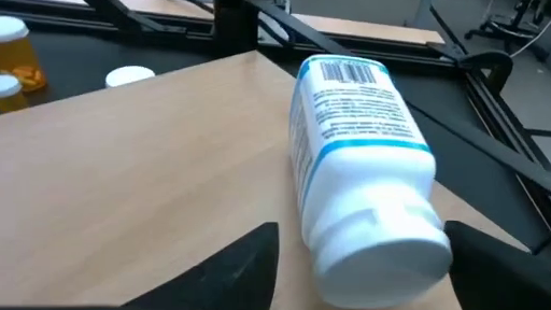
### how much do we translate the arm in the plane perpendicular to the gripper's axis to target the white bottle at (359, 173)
0.1 centimetres left / 2.2 centimetres up

